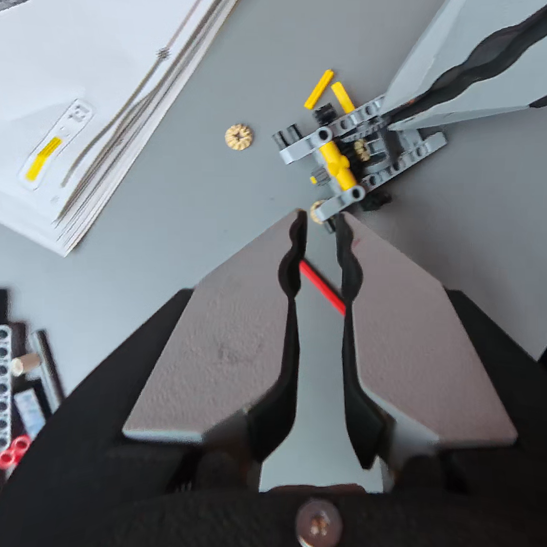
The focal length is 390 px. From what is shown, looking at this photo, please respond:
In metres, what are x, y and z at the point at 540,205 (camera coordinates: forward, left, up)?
(0.216, -0.163, 0.041)

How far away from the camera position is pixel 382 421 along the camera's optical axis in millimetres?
68

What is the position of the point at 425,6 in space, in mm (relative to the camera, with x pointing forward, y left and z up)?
(205, -88, 153)

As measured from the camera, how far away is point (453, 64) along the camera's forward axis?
15.6 centimetres

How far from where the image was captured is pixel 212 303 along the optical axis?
0.094 m

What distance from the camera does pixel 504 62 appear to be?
15.4cm

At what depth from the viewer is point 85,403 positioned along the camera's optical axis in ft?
0.247

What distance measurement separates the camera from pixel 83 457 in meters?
0.067

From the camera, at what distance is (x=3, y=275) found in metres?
0.201

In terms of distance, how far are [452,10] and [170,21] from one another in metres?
0.130

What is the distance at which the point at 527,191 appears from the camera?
0.705 ft

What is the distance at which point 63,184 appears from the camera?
190 millimetres

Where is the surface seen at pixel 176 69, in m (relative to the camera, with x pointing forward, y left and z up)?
(0.198, 0.046, 0.102)
